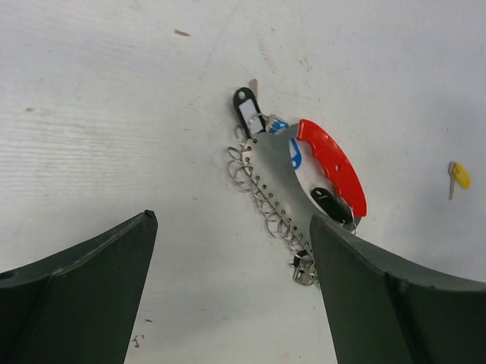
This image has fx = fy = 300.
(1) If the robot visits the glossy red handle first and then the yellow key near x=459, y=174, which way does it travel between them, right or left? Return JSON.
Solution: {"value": "right"}
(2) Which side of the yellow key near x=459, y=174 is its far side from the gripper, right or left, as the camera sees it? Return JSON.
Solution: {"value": "right"}
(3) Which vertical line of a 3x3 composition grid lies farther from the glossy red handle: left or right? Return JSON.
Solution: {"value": "left"}
